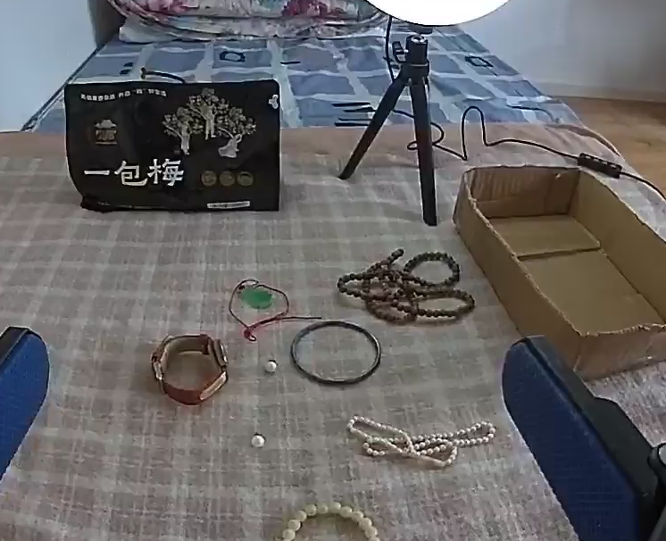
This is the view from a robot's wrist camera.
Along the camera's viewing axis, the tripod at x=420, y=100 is 58.4 cm out.
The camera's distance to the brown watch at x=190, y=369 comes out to 41.7 cm.
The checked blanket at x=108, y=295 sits 47.1 cm from the camera.
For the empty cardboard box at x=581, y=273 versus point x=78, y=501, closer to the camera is point x=78, y=501.
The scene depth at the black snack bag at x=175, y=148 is 56.1 cm.
